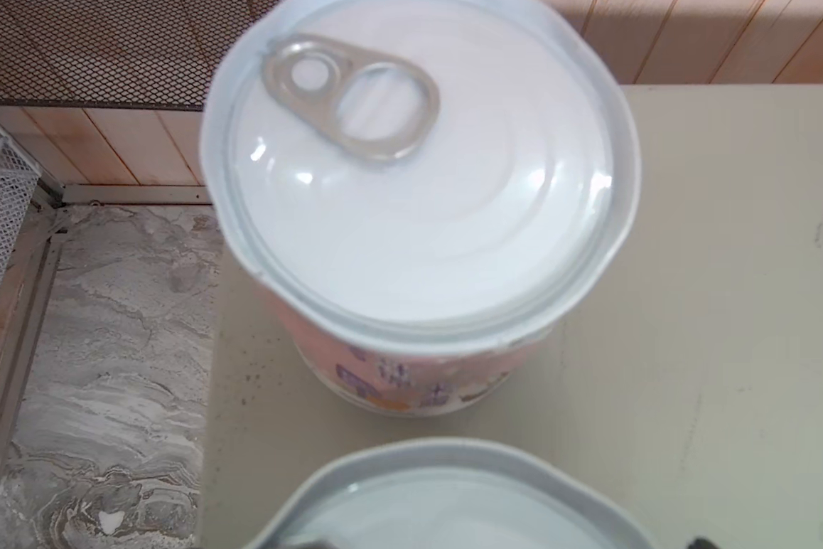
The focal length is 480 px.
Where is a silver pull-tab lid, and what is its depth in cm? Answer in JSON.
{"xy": [341, 61], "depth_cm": 8.9}
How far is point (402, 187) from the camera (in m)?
0.082
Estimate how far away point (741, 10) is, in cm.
40.9
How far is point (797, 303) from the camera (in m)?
0.149
